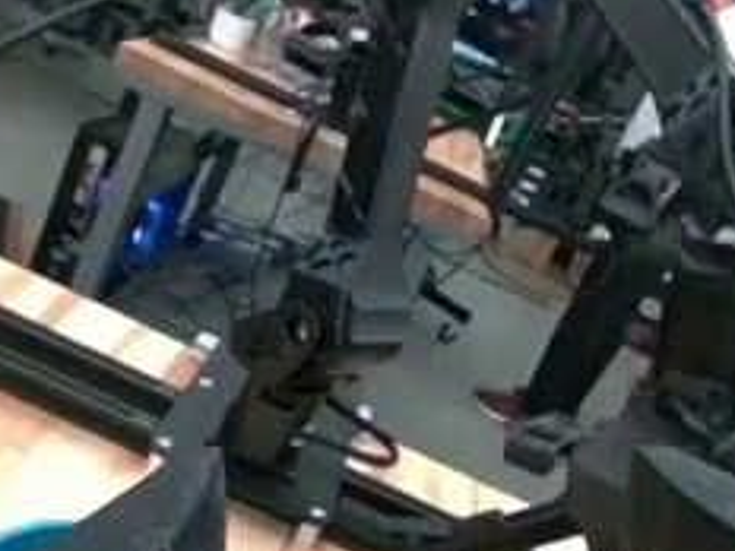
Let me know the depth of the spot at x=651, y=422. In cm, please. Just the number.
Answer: 50.1
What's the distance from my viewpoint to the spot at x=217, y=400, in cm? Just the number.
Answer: 69.6
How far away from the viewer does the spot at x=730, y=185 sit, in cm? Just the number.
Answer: 47.9
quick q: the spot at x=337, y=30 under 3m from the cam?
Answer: yes
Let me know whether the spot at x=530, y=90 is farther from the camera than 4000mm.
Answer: no
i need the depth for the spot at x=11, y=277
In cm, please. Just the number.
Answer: 79.3
